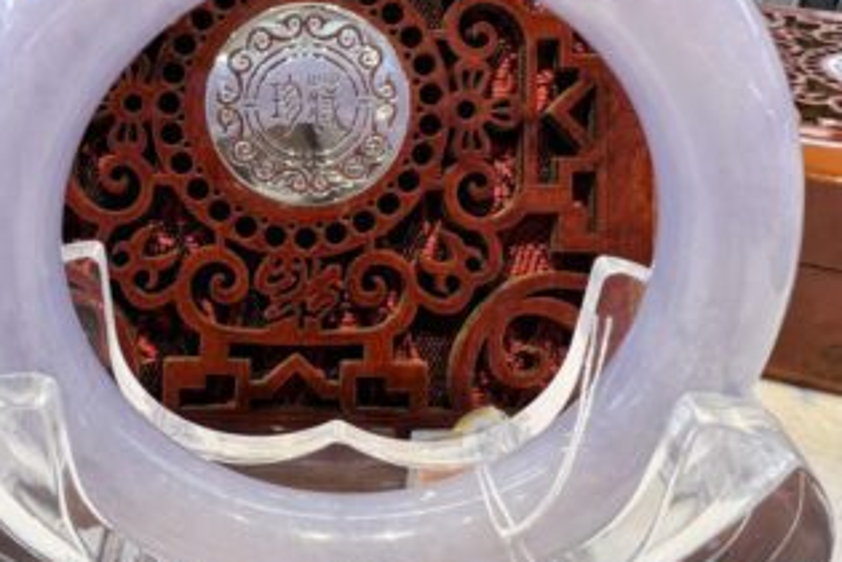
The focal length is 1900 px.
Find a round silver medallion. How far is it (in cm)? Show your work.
Location: (308, 103)
Edges: (228, 41), (388, 167)
Size in the image = √((388 − 228)² + (167 − 41)²) = 204 px
Real size ≈ 2.3 cm
Distance from the camera = focal length × real size / size in the image = 1900 × 2.3 / 204 = 21.4 cm
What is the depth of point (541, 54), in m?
0.216
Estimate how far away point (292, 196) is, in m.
0.214
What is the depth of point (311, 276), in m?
0.218
